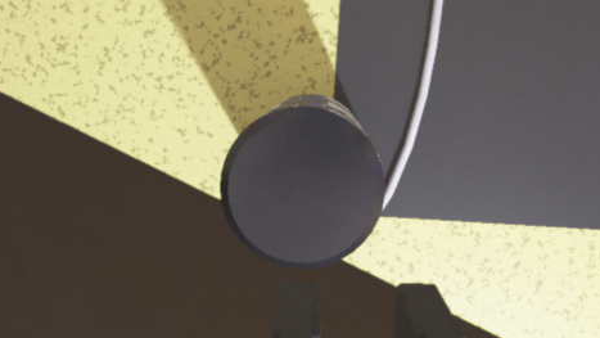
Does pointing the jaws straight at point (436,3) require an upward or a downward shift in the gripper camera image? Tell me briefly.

Up.

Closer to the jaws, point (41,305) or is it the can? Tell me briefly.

The can is nearer.

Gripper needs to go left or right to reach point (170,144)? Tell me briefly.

Should be left.

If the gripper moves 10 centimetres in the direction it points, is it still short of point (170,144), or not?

Yes.

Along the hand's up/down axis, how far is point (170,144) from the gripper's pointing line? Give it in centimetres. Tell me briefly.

Moving 0.3 centimetres up aligns it.

